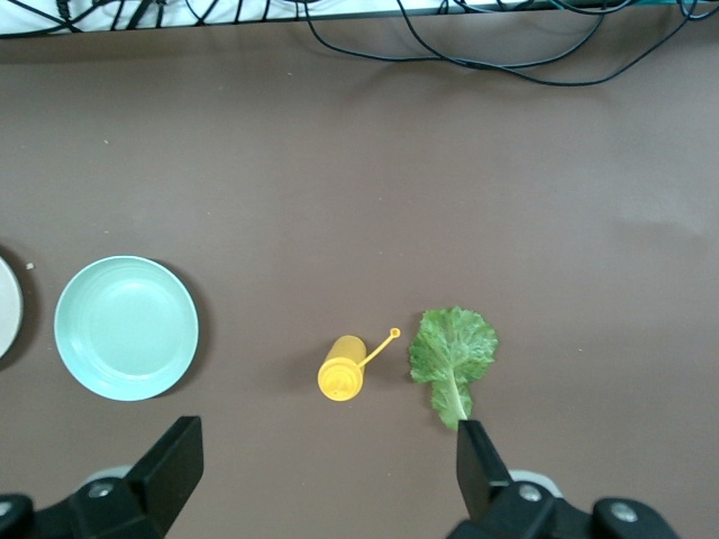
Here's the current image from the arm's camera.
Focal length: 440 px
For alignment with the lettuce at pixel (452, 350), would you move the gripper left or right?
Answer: Right
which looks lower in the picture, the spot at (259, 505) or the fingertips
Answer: The spot at (259, 505)
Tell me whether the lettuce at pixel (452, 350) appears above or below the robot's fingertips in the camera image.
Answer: Above
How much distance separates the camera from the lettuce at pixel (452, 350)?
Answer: Approximately 0.578 m
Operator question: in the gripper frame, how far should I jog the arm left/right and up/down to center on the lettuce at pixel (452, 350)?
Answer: Right: 0.134 m, down: 0.093 m
